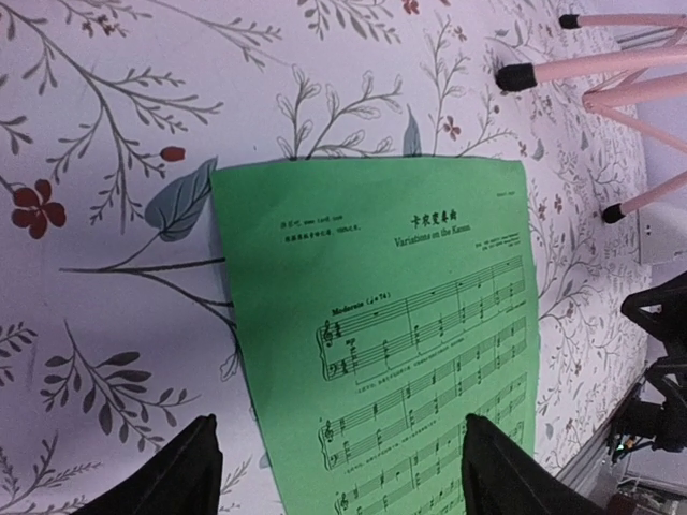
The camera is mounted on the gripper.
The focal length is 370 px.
greater camera distance (point (301, 481), point (146, 247)): point (301, 481)
point (204, 20) distance to camera: 0.12 m
depth at point (120, 20): 0.10 m
point-to-point distance point (120, 20)–point (301, 481): 0.19 m
greater camera distance (point (78, 173), point (522, 421)): point (522, 421)
point (547, 327) depth (from camera): 0.25 m
